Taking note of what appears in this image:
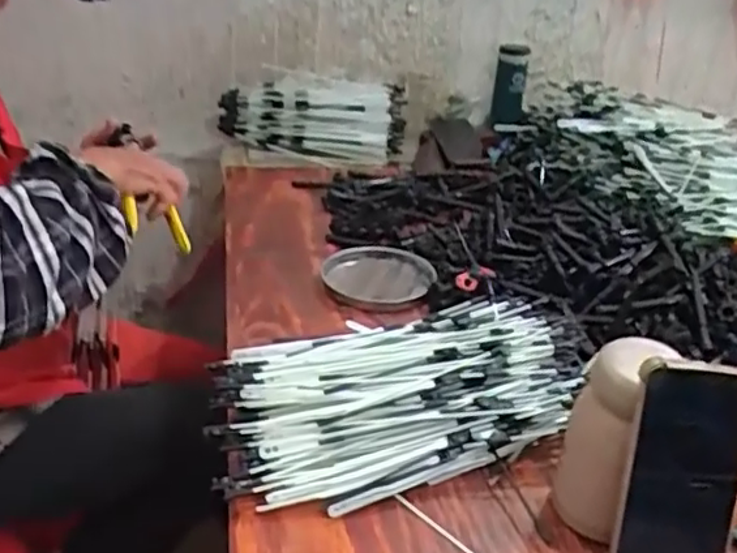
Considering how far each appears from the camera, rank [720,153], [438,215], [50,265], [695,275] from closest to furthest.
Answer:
[50,265], [695,275], [438,215], [720,153]

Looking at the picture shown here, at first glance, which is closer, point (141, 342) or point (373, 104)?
point (141, 342)

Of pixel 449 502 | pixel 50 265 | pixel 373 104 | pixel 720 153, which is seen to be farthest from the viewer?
pixel 373 104

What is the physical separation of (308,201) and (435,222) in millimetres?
195

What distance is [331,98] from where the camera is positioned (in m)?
1.258

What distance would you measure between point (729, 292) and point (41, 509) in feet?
2.692

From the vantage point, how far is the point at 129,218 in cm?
74.1

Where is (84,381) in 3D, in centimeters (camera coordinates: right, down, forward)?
(-37.4, 13.8, 97.7)

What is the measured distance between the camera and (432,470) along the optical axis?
1.904 ft

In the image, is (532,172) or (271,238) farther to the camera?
(532,172)

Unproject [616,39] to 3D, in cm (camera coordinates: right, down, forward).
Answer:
(52.7, -50.4, 156.4)

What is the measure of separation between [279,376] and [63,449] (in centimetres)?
36.6

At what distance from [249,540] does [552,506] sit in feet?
0.772

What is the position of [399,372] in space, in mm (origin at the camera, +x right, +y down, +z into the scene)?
(26, 79, 609)

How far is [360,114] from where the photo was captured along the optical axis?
1.302m

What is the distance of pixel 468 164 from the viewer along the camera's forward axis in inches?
50.16

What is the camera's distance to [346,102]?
1271 mm

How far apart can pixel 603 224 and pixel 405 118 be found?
607 mm

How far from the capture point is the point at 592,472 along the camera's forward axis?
52.4 centimetres

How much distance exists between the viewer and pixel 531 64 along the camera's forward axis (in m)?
1.528

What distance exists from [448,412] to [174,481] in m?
0.376

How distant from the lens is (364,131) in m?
1.310

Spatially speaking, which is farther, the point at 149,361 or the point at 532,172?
the point at 532,172
